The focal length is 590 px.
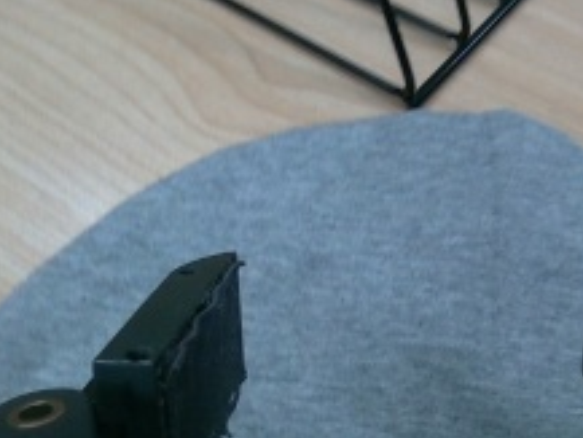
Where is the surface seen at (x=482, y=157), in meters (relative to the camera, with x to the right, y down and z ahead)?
(0.055, -0.018, 0.163)

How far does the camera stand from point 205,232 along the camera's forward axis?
6.43 inches

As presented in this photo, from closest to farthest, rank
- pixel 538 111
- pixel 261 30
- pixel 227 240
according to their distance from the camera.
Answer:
pixel 227 240 → pixel 538 111 → pixel 261 30

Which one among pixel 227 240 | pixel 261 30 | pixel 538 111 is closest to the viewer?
pixel 227 240

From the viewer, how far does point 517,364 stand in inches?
5.21

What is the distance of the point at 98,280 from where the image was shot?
0.508ft

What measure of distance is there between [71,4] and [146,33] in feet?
0.113

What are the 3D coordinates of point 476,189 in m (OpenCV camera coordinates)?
(0.052, -0.008, 0.158)

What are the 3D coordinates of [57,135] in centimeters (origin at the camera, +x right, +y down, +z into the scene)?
(-7.1, -2.5, 19.3)

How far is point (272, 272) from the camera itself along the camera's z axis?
6.10 inches

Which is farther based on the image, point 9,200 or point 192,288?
point 9,200

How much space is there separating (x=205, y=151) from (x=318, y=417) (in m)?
0.090

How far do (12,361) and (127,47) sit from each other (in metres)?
0.117

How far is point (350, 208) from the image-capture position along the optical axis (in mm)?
162

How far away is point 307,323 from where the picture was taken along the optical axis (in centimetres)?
14.6

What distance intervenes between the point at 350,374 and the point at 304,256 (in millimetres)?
35

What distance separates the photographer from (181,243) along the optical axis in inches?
6.37

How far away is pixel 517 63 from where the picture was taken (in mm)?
195

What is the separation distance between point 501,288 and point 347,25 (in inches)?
4.54

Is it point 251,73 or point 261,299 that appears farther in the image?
point 251,73

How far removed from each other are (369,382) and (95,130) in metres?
0.118

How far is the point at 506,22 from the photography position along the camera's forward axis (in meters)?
0.206

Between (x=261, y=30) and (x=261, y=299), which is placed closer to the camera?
(x=261, y=299)
